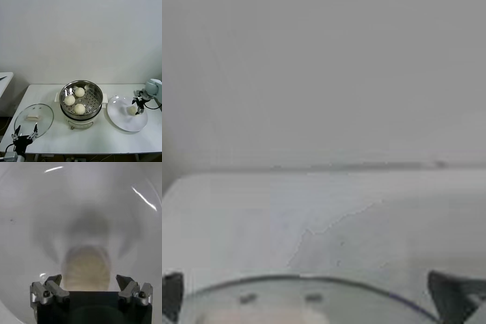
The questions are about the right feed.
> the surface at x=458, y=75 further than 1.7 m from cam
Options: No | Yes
No
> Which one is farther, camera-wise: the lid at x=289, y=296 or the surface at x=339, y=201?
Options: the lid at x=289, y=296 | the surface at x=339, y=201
the surface at x=339, y=201
